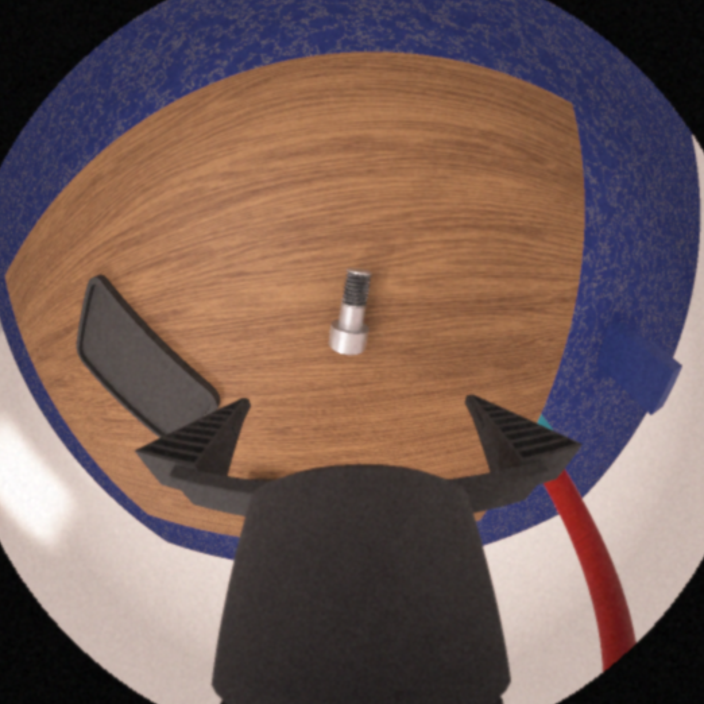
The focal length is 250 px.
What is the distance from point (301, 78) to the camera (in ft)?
0.359

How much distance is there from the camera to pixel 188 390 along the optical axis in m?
0.243

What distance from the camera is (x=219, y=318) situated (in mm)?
208

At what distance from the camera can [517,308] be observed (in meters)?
0.209

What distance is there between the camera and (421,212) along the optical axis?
170mm

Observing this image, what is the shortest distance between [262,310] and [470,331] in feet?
0.630

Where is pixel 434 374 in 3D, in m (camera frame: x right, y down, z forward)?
(0.084, 0.022, 0.243)

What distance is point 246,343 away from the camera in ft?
0.726

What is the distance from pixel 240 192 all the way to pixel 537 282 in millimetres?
282

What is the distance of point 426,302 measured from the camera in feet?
0.680

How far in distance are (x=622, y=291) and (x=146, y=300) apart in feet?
7.390

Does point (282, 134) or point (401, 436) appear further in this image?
point (401, 436)

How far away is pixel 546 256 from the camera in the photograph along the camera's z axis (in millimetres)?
182

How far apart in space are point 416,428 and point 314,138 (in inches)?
12.07

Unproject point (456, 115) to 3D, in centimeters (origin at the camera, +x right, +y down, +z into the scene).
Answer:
(8.4, -19.3, 12.6)

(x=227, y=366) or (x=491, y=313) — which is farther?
(x=227, y=366)

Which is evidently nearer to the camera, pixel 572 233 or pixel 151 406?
pixel 572 233
